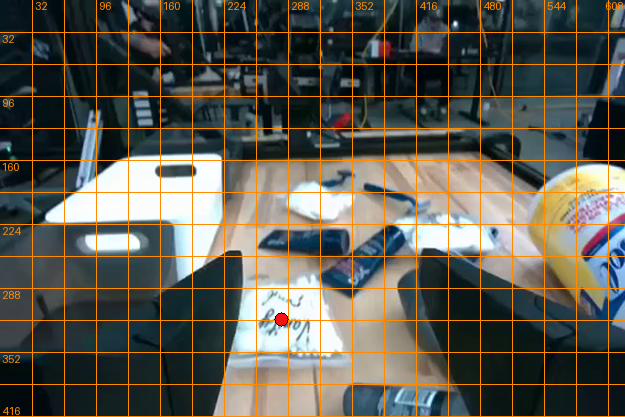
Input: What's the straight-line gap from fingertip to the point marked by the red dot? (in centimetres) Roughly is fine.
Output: 19 cm
